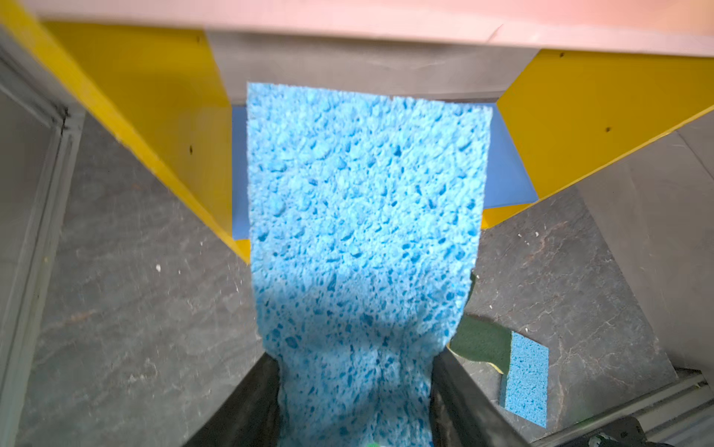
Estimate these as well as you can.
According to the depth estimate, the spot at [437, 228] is eight centimetres from the camera.
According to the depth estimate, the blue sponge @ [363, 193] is eight centimetres from the camera.
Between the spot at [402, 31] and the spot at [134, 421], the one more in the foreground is the spot at [402, 31].
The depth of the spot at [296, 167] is eight centimetres.
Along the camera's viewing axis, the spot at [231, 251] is forty-five centimetres out.
